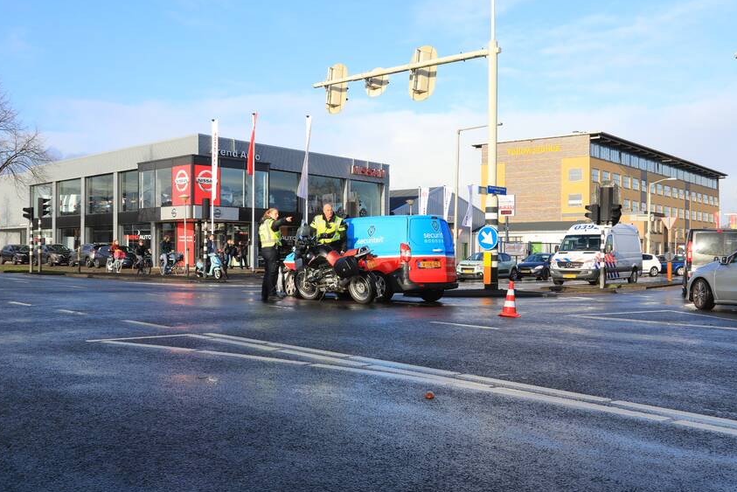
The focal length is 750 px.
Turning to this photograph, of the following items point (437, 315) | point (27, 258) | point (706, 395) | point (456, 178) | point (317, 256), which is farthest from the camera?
point (27, 258)

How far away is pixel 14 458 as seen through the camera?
160 inches

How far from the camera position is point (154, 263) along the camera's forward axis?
4908 cm

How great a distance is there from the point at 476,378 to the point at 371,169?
5109cm

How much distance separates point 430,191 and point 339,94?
4995 centimetres

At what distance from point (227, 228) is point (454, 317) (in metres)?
36.4

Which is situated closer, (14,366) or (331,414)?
(331,414)

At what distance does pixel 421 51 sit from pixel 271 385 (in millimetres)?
14877

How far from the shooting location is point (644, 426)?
498 centimetres

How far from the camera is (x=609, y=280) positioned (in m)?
32.7

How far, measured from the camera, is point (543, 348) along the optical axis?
8.76 meters

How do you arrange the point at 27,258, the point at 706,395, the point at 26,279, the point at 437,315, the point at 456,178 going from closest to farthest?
the point at 706,395, the point at 437,315, the point at 26,279, the point at 456,178, the point at 27,258

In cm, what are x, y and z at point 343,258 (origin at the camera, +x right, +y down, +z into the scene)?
(-54, 26, 1582)

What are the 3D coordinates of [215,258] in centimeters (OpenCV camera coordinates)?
(-640, 51, 3113)

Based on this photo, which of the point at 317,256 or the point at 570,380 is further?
the point at 317,256

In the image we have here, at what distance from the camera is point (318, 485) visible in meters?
3.65

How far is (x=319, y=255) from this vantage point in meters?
16.3

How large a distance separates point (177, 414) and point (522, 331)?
21.0 feet

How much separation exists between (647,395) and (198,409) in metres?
3.54

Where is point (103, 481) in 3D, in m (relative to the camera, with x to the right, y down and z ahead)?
(-1.32, 1.17, 3.68)

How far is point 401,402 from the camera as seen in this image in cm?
559

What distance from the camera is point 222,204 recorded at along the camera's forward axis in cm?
4660

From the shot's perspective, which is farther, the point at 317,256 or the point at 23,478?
the point at 317,256
